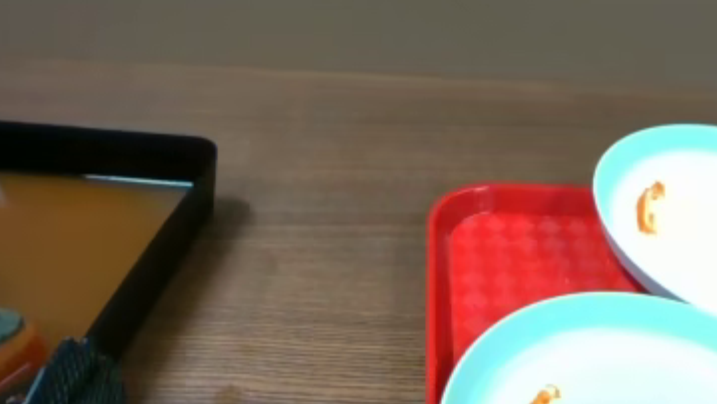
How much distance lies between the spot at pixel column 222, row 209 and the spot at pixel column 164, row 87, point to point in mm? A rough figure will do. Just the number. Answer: 201
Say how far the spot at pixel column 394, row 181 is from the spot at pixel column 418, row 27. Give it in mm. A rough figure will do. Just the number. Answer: 195
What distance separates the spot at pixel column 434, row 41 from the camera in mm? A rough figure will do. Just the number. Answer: 588
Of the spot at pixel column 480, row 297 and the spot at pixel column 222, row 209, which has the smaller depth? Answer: spot at pixel column 480, row 297
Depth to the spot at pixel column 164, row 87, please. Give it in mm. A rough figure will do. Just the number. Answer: 583
